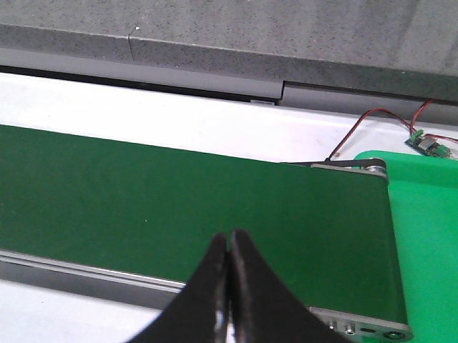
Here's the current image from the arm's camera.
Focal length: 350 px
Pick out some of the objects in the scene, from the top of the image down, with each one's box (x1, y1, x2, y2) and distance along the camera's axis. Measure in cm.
- dark green board: [0, 126, 406, 323], 33.8 cm
- small green circuit board: [405, 129, 452, 158], 48.4 cm
- bright green tray: [356, 151, 458, 343], 43.9 cm

